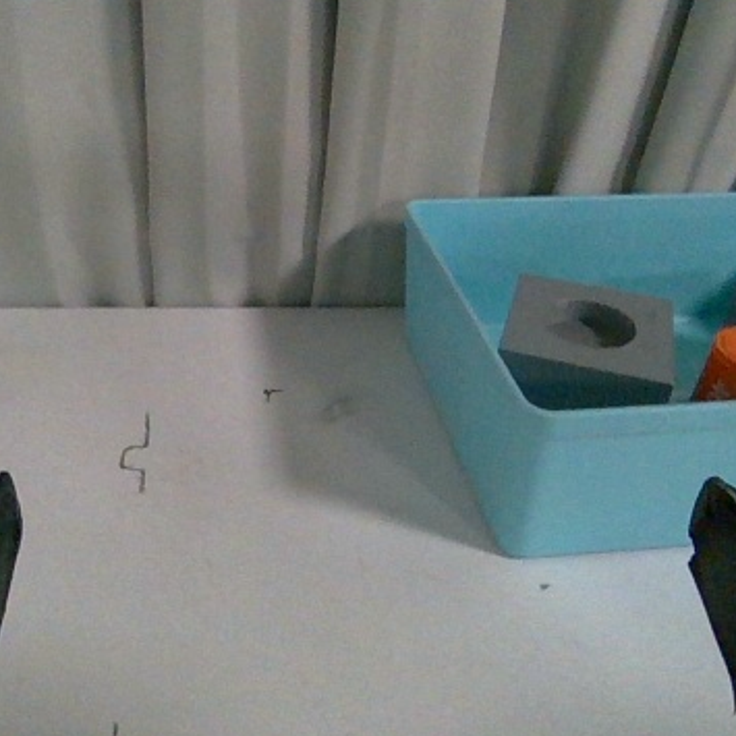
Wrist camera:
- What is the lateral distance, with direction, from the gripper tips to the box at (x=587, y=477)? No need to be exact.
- 15 cm to the right
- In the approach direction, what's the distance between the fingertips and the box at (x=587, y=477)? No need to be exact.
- 22 cm
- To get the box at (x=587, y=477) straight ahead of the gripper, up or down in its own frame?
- down
